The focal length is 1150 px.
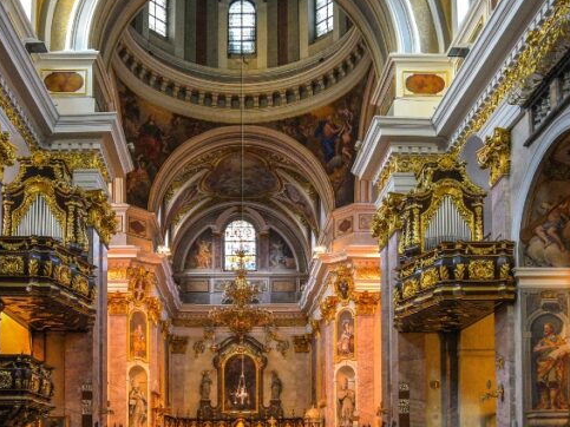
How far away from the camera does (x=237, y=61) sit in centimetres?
3484

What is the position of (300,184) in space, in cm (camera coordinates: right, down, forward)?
(51, -96, 3813)

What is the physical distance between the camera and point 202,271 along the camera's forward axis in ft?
153

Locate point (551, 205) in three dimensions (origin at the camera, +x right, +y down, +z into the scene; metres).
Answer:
(3.45, -0.10, 14.95)

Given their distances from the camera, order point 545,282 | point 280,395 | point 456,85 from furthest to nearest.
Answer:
1. point 280,395
2. point 456,85
3. point 545,282

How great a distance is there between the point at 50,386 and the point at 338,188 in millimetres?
17636

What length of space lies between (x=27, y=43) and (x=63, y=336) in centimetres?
512

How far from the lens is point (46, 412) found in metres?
16.6

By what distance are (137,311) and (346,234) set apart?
6.52 m

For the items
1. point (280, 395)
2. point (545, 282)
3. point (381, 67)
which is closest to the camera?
point (545, 282)

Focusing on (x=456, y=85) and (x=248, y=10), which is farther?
(x=248, y=10)

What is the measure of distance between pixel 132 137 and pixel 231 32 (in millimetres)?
5393

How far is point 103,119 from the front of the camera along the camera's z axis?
20.6m

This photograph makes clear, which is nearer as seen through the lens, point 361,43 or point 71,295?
point 71,295

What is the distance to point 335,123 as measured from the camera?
3285 cm

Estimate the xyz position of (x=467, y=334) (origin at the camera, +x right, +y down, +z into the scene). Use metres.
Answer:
(3.06, 2.03, 19.29)

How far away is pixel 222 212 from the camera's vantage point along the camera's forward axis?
46.2 m

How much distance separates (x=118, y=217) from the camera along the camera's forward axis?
3055 centimetres

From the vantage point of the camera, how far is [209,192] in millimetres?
41614

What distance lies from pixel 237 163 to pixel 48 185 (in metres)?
22.6

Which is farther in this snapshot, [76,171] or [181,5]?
[181,5]

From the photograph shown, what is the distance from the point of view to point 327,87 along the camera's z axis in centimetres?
3270

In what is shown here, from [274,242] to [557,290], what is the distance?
106 ft
